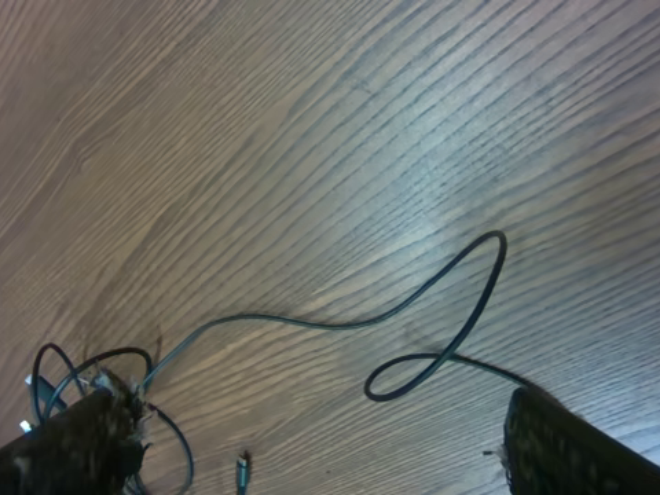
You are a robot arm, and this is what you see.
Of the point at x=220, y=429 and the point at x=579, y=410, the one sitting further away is the point at x=220, y=429.
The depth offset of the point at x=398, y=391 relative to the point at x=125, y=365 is -3.9 inches.
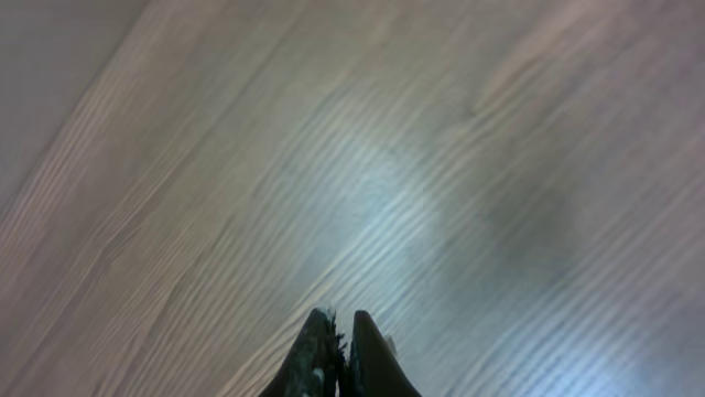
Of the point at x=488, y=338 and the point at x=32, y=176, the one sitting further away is the point at x=32, y=176.
